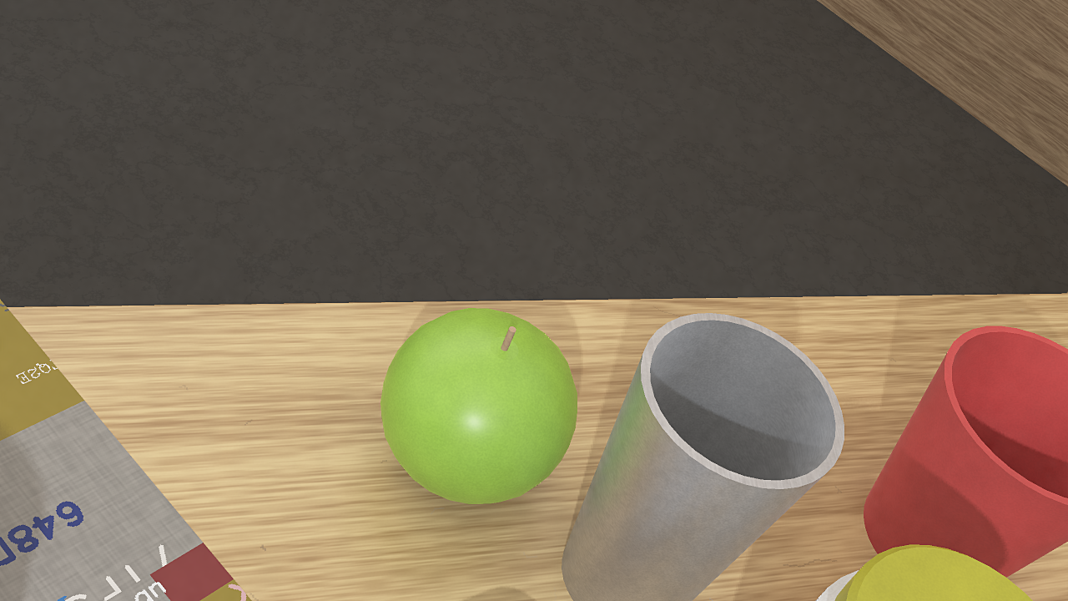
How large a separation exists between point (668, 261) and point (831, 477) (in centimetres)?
153.3

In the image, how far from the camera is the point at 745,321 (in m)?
0.406

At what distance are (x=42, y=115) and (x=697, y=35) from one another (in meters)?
1.295

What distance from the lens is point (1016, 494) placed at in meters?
0.433

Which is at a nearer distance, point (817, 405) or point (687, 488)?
point (687, 488)

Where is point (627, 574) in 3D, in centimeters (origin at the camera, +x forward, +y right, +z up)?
(41.4, 3.1, -9.1)

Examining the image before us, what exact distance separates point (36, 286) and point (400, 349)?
4.396 ft

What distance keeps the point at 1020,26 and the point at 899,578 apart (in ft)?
7.946

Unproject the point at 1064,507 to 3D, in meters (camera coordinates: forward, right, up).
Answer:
(0.429, 0.182, -0.071)

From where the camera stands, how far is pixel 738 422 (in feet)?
1.400

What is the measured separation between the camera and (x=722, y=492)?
0.365 metres

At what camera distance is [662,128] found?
229.1 centimetres

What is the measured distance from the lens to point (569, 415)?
1.431 ft

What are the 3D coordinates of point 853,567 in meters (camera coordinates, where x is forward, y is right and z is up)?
(0.495, 0.127, -0.105)

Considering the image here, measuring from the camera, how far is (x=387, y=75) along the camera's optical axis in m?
2.156

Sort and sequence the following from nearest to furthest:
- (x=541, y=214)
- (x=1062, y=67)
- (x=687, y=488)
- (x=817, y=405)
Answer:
1. (x=687, y=488)
2. (x=817, y=405)
3. (x=541, y=214)
4. (x=1062, y=67)

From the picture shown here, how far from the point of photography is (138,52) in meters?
2.006

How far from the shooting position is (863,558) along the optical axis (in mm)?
499

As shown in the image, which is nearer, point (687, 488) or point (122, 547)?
point (687, 488)

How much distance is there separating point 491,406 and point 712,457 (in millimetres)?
83

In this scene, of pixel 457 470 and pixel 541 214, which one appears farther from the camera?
pixel 541 214

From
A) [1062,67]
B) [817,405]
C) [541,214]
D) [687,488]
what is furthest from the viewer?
[1062,67]

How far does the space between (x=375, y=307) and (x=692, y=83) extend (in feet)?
6.526
